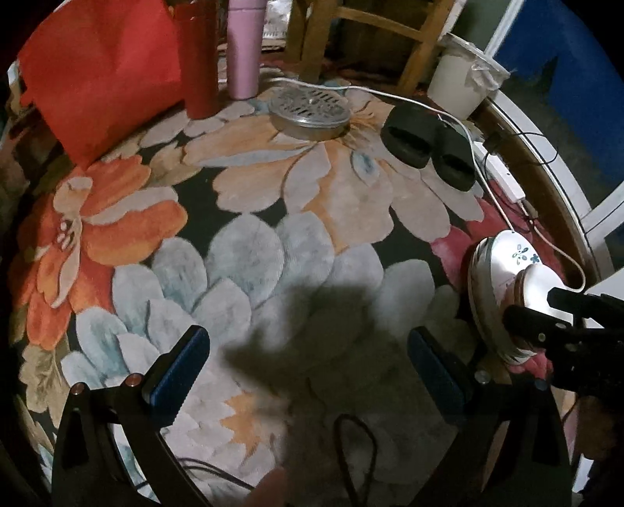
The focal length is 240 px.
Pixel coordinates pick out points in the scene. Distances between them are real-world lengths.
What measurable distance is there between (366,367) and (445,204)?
0.29m

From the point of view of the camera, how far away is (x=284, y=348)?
21.6 cm

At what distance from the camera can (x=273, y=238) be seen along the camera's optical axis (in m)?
0.26

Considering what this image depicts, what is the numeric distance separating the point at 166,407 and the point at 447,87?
84.4 cm

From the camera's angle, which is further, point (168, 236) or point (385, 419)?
point (168, 236)

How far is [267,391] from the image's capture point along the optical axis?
195 mm

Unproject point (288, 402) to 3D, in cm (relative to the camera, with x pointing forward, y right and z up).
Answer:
(19.4, -2.0, -13.2)

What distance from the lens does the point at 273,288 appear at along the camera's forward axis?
0.24 m

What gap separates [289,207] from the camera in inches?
11.16

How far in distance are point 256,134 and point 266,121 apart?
0.04 meters

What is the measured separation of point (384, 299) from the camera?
0.25 m

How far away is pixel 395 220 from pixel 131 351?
0.35 m

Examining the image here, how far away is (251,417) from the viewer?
18.1cm

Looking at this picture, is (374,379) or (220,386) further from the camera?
(374,379)

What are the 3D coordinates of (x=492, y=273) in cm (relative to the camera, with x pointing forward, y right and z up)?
(27.2, 26.2, -2.0)

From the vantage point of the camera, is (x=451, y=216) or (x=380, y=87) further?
(x=380, y=87)

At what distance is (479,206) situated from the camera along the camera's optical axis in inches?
14.45
